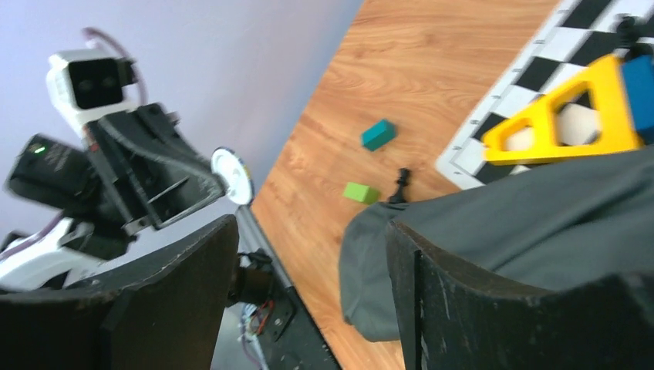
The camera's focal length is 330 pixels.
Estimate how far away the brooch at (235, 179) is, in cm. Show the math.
Real size ≈ 4.3 cm
Endpoints: (218, 148), (248, 204)
Size in the image = sqrt((248 - 218)^2 + (204 - 148)^2) = 64 px
Distance from the camera = focal length * real size / size in the image = 330 * 4.3 / 64 = 22.2 cm
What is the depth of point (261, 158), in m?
0.84
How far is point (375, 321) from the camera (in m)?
0.36
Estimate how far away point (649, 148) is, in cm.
23.1
